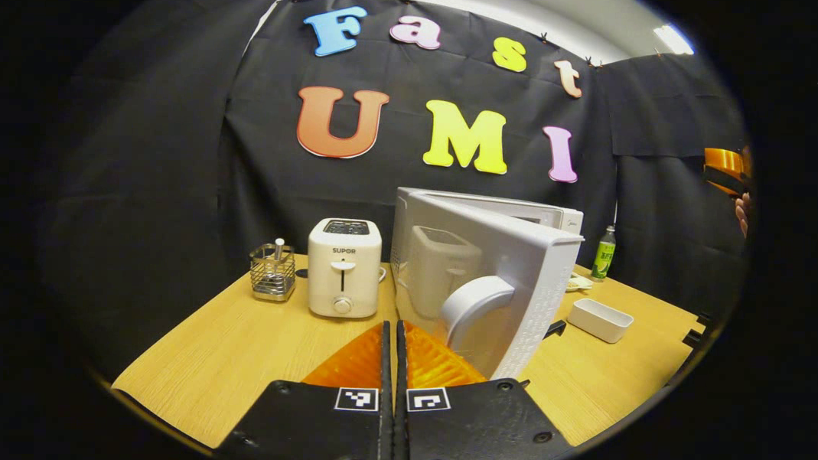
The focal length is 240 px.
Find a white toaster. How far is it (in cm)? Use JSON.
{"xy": [344, 239], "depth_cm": 36.3}
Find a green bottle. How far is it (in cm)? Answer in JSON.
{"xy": [606, 246], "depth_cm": 55.7}
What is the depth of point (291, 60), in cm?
64.1
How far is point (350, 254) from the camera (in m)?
0.36
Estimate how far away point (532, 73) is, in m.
0.82
